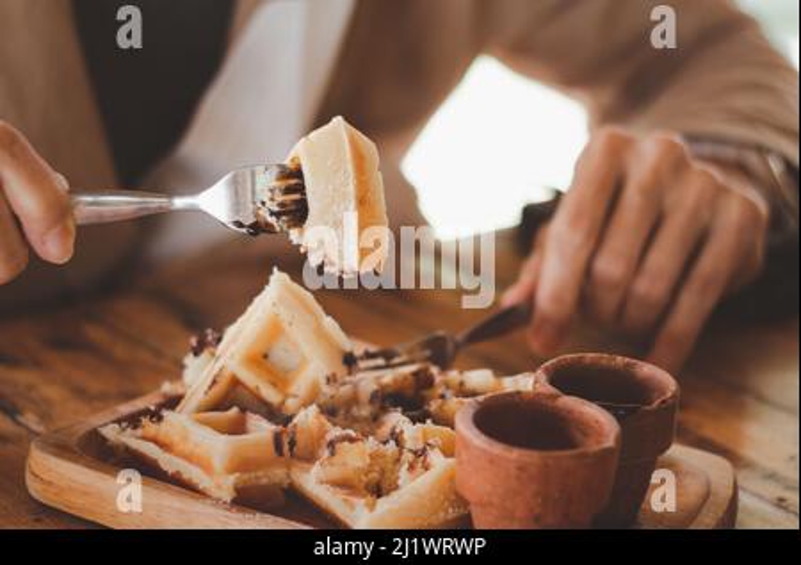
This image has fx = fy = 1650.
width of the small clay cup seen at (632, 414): 2.1 inches.
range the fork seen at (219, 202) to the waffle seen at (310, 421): 4.0 inches.
